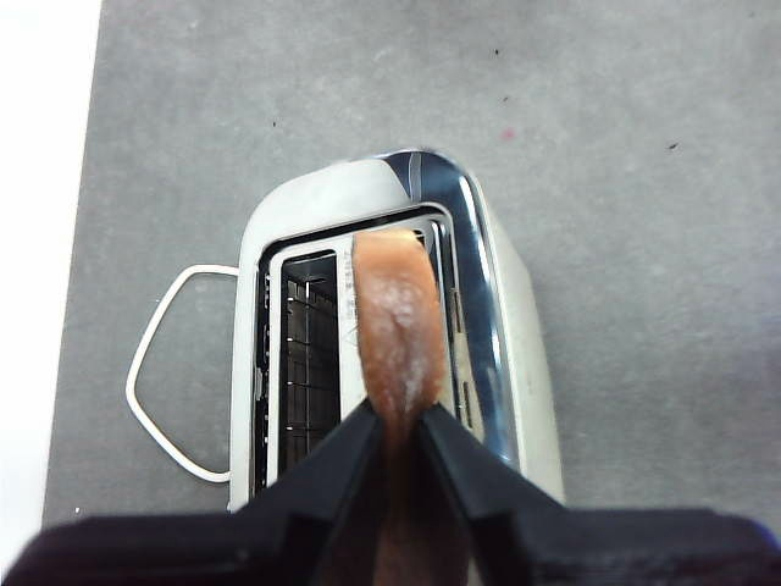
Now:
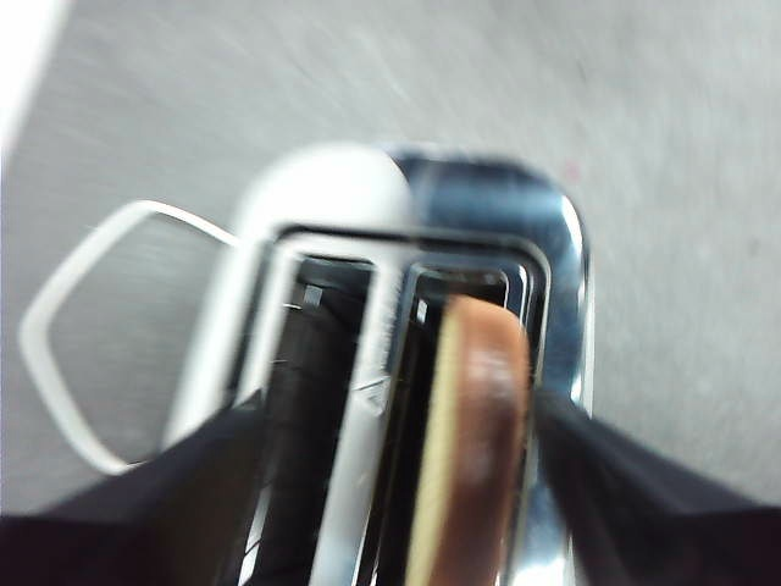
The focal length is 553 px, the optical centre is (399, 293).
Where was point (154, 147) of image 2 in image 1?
[183, 224]
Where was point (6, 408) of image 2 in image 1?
[128, 457]
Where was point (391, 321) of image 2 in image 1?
[351, 285]
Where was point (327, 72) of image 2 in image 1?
[297, 121]
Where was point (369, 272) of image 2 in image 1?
[334, 257]
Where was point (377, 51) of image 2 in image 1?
[331, 91]
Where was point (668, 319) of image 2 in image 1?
[616, 229]
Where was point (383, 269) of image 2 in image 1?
[339, 251]
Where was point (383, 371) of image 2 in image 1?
[354, 320]
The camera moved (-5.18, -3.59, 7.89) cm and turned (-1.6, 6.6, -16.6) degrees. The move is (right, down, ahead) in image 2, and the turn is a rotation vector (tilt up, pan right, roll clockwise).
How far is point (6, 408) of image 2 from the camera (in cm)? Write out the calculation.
Match in image 1: (128, 457)
Lens distortion: small
Corrected for the turn = (128, 457) rotated by (1.6, -6.6, 16.6) degrees = (10, 353)
Shift in y = 353 - 408 = -55 px
Pixels from centre = 353 - 293 = 60 px
Depth = (focal length · move down - pixels from centre · move ahead) / shift = (553 · (-3.59) - 60 · 7.89) / (-55) = (-1985.27 - 473.4) / (-55) = -2458.67 / (-55) = 44.7 cm
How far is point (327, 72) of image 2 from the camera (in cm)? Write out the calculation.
Match in image 1: (297, 121)
Lens distortion: small
Corrected for the turn = (297, 121) rotated by (1.6, -6.6, 16.6) degrees = (287, 68)
Shift in x = 287 - 327 = -40 px
Pixels from centre = 287 - 399 = -112 px
Depth = (focal length · move right - pixels from centre · move ahead) / shift = (553 · (-5.18) - (-112) · 7.89) / (-40) = (-2864.54 - (-883.68)) / (-40) = -1980.86 / (-40) = 49.5 cm
